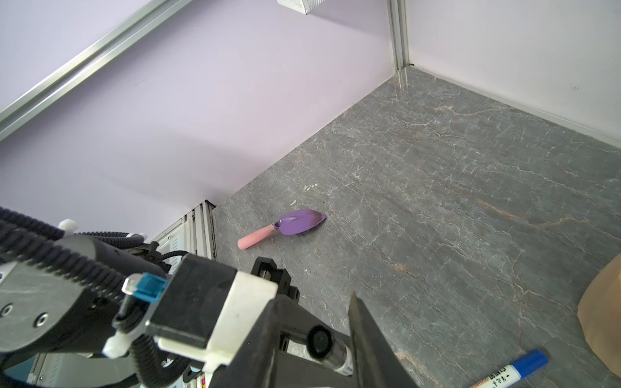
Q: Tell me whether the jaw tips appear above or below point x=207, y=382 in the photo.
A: above
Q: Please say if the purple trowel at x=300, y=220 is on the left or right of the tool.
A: left
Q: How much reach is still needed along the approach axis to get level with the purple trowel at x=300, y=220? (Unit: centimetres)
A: 32.5
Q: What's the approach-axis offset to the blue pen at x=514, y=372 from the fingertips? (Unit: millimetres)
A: 66
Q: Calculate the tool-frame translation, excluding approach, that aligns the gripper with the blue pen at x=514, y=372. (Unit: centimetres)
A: right: 22.5, down: 19.6
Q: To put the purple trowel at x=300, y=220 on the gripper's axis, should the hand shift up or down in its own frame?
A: down
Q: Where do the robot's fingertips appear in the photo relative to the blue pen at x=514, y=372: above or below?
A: above
